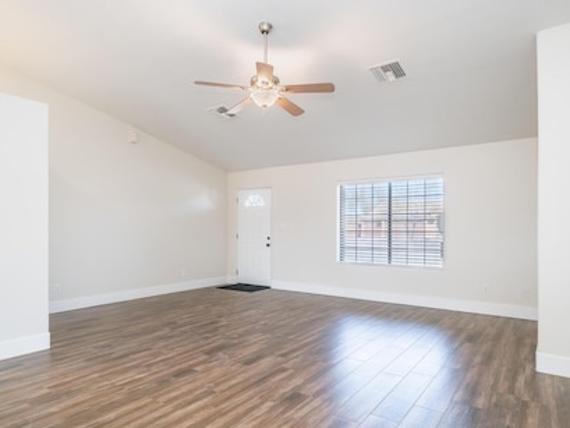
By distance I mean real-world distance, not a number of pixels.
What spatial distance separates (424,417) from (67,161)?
5753 millimetres

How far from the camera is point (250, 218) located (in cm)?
805

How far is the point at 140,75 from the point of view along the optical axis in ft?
16.1

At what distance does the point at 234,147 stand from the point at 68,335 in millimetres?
4065

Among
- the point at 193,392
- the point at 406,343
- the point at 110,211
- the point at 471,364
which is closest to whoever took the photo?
the point at 193,392

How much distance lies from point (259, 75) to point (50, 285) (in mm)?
4484

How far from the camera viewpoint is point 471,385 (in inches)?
117

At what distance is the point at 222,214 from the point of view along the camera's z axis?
8.30 metres

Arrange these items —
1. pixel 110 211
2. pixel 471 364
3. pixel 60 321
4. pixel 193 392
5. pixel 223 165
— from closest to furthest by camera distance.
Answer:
pixel 193 392, pixel 471 364, pixel 60 321, pixel 110 211, pixel 223 165

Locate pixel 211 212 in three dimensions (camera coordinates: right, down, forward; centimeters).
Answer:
(-159, -2, 801)

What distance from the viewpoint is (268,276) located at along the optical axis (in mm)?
7718

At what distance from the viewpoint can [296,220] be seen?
739 centimetres

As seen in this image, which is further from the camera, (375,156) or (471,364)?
(375,156)

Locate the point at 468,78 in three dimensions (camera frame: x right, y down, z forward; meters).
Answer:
(2.02, -1.48, 4.15)

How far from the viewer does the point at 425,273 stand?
5.93 m

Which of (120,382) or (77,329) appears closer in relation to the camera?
(120,382)

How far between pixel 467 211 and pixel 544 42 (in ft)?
9.03

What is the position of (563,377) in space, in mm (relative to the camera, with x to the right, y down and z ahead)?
(2385, 1400, 3153)

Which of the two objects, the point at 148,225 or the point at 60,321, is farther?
the point at 148,225

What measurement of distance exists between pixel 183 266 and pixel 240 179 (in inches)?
88.6

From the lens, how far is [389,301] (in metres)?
6.20

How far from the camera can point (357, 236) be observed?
6.74m

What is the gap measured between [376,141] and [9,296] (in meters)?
5.12
